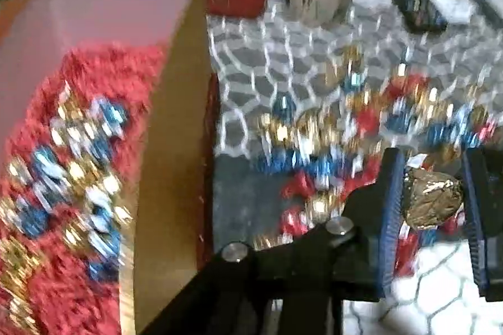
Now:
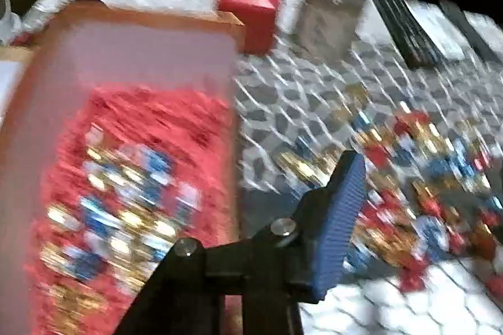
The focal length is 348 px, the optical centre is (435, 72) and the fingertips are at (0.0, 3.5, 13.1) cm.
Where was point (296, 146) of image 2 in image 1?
[273, 109]
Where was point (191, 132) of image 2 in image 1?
[154, 86]
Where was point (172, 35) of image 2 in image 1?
out of view
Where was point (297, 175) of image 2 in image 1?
[271, 139]
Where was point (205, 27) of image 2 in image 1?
out of view
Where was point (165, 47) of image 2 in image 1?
out of view
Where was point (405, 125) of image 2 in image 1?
[399, 90]
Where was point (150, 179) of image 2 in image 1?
[104, 132]
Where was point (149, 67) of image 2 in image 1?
[123, 23]
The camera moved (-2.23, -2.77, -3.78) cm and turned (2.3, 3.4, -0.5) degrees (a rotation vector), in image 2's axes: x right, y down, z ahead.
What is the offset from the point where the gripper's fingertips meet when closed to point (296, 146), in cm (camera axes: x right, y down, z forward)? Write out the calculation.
In image 1: (273, 109)
Lens distortion: significant, but it mostly cancels in the depth
With the camera's turn undone = (273, 109) rotated by (-2.3, -3.4, 0.5) degrees = (246, 123)
Parallax in x = 246 - 296 = -50 px
Pixels from centre = 246 - 435 = -189 px
Depth = (focal length * move right - pixels from centre * move ahead) / parallax = (348 * (-2.23) - (-189) * (-3.78)) / (-50) = (-776.04 - 714.42) / (-50) = -1490.46 / (-50) = 29.8 cm
Right of the camera ≈ -12.8 cm
Down from the camera ≈ 6.9 cm
From the fingertips = (right, down, depth) - fingertips = (-12.8, 6.9, 29.8) - (0.0, 3.5, 13.1) = (-12.8, 3.4, 16.7) cm
Between the fingers? no
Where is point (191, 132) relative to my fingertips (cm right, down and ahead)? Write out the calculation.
In image 1: (154, 86)
Lens distortion: too large to triangulate
Depth ≈ 20.2 cm
Right of the camera ≈ -17.5 cm
Down from the camera ≈ 4.3 cm
From the fingertips = (right, down, depth) - fingertips = (-17.5, 4.3, 20.2) - (0.0, 3.5, 13.1) = (-17.5, 0.8, 7.1) cm
Between the fingers? no
